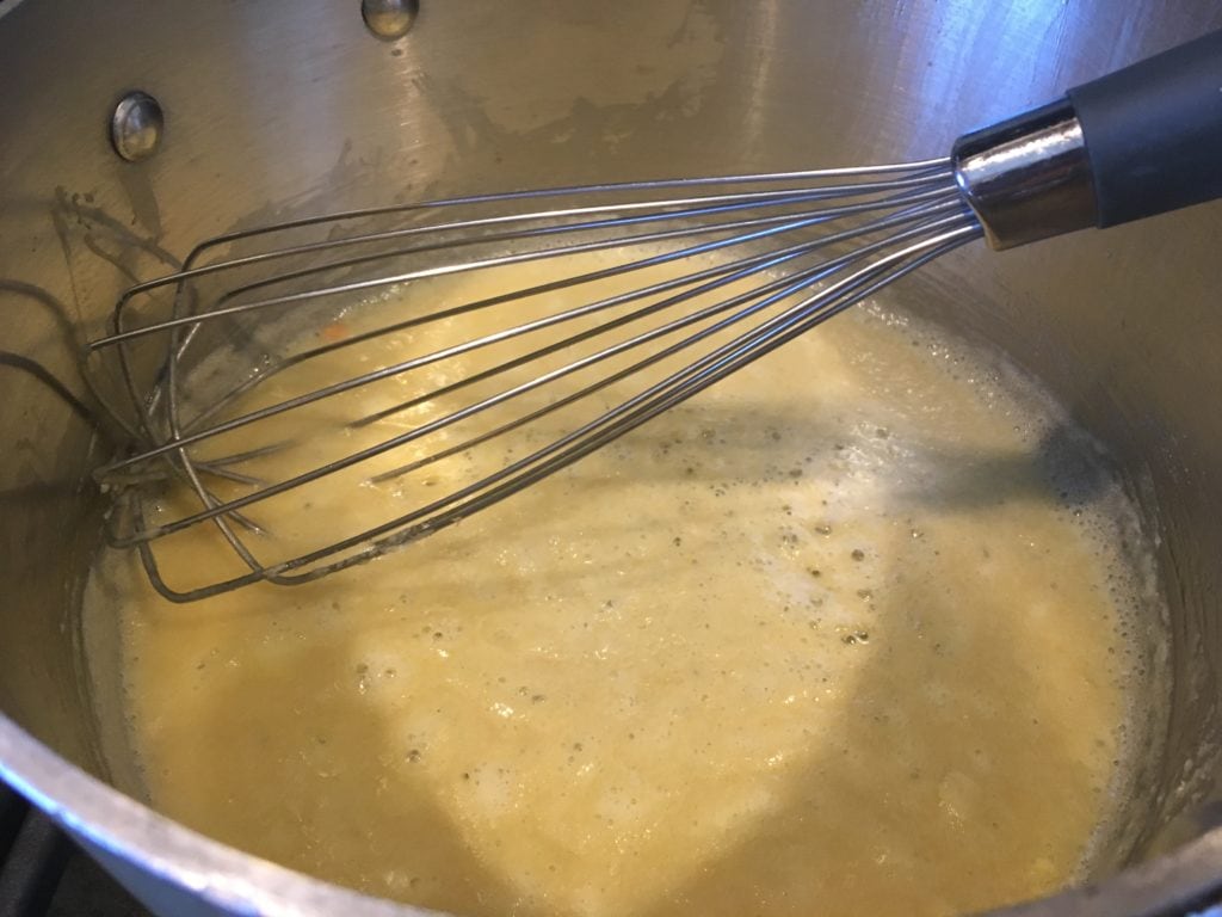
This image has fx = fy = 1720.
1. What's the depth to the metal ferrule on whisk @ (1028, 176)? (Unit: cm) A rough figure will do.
25
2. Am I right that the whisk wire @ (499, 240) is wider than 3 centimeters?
Yes.
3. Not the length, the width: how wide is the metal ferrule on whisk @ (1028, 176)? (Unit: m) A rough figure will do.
0.02
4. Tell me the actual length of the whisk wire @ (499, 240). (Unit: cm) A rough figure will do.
17
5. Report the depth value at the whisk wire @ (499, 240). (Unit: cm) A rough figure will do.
32
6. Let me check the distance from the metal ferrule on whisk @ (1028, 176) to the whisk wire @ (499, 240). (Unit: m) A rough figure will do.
0.11
